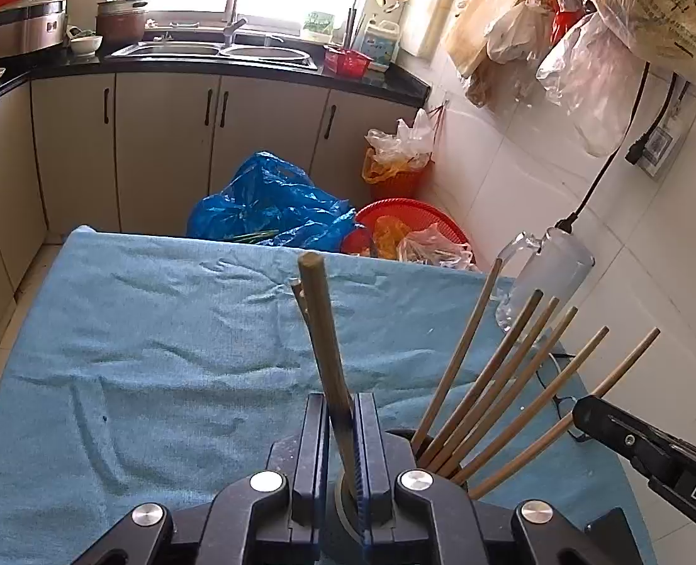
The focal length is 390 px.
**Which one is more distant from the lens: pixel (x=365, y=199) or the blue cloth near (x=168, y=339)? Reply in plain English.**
Seen from the camera, of pixel (x=365, y=199) and the blue cloth near (x=168, y=339) the further one is pixel (x=365, y=199).

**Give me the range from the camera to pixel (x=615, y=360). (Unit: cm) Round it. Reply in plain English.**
Measured from the camera, pixel (x=615, y=360) is 54 cm away.

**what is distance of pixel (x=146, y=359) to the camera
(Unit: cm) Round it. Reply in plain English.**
The distance between the lens and pixel (x=146, y=359) is 32 cm.

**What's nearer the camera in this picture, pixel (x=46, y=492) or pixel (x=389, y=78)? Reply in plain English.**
Of the two, pixel (x=46, y=492) and pixel (x=389, y=78), the one nearest the camera is pixel (x=46, y=492).

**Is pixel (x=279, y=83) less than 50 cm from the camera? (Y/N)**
N

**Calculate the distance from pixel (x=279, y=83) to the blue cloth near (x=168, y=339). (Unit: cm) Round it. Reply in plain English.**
As the crow flies, pixel (x=279, y=83) to the blue cloth near (x=168, y=339) is 107 cm.

